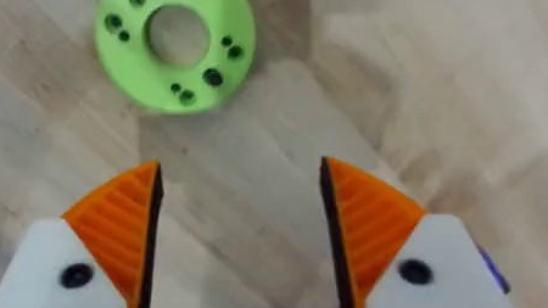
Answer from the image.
Point (210, 60) appears at a camera distance of 24.9 cm.
Point (298, 294) lies at roughly 34.7 cm from the camera.
The distance from the camera to point (144, 62) exceeds that to point (382, 291) by 10.2 cm.
Going straight from point (382, 291) to point (161, 104) covers 16.6 cm.
Relative to the camera, point (174, 7) sits at a depth of 25.4 cm.
